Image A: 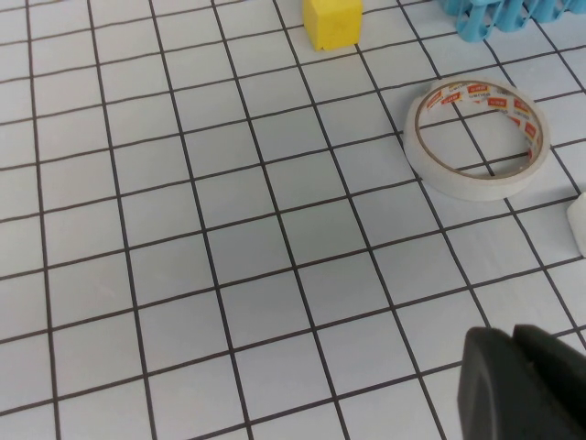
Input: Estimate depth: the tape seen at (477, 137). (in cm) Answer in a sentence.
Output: It's about 41.2cm away.
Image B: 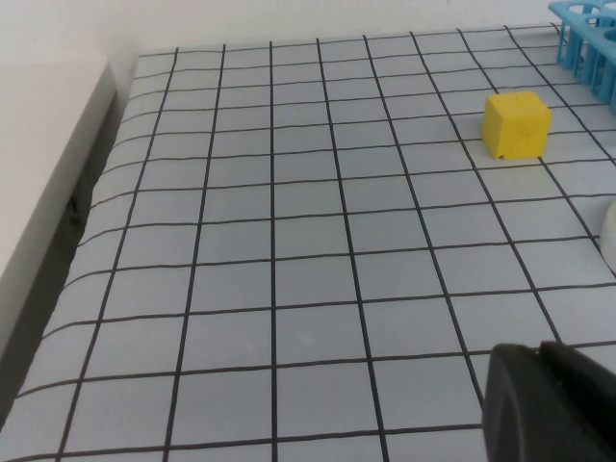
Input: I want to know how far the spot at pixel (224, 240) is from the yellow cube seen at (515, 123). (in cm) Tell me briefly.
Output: Around 22.9cm, point to point.
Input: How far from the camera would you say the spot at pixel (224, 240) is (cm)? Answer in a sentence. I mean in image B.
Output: The camera is 39.6cm from the spot at pixel (224, 240).
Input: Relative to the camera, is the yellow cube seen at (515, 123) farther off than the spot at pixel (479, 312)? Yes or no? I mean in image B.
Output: Yes
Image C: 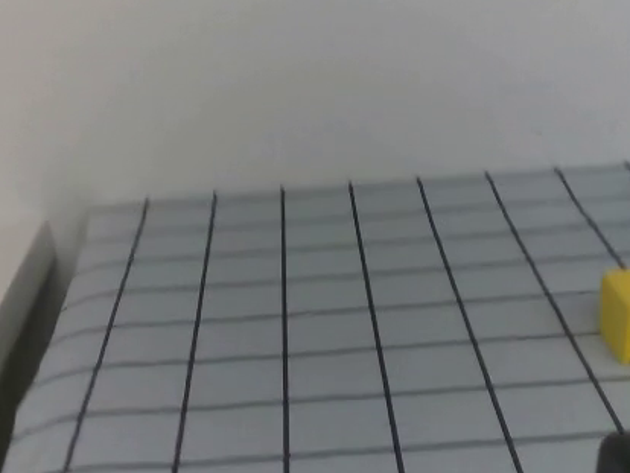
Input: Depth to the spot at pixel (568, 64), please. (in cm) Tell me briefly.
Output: Roughly 68.0cm from the viewpoint.
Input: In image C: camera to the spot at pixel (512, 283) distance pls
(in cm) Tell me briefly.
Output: Maybe 56.1cm.
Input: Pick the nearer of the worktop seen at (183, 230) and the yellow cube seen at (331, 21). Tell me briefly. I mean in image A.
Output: Going with the worktop.
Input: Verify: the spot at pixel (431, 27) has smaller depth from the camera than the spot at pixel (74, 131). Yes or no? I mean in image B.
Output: No
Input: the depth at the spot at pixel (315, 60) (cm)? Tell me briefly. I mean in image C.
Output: 67.9cm or so.
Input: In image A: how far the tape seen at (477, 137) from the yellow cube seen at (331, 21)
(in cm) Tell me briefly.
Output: Looks like 14.3cm.
